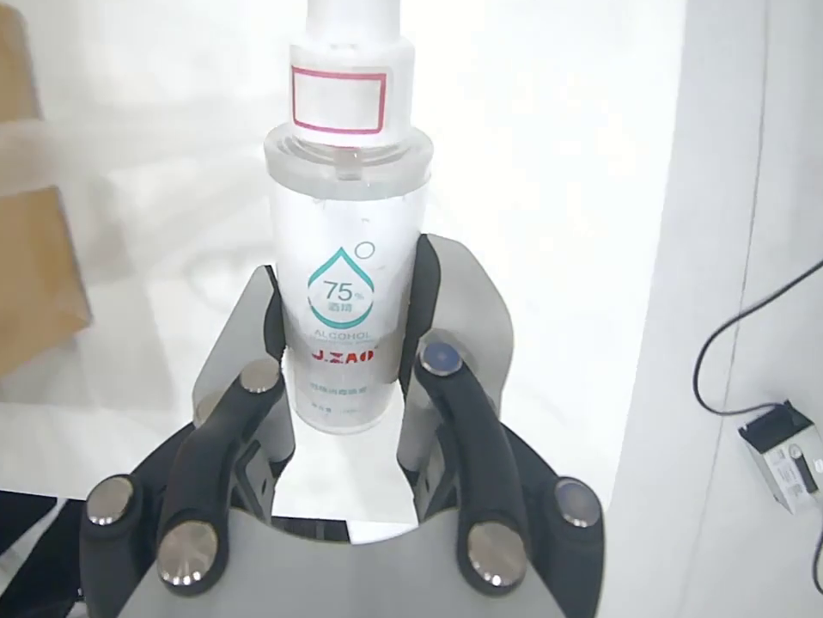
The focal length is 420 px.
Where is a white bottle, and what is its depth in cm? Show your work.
Location: (350, 161)
Edges: (267, 165), (432, 150)
Size in pixels = √((432 - 267)² + (165 - 150)²) = 166 px
Real size ≈ 3.6 cm
Depth = focal length · real size / size in pixels = 420 · 3.6 / 166 = 9.1 cm
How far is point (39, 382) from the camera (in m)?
0.366
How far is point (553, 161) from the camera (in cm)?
26.4
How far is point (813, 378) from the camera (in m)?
0.858
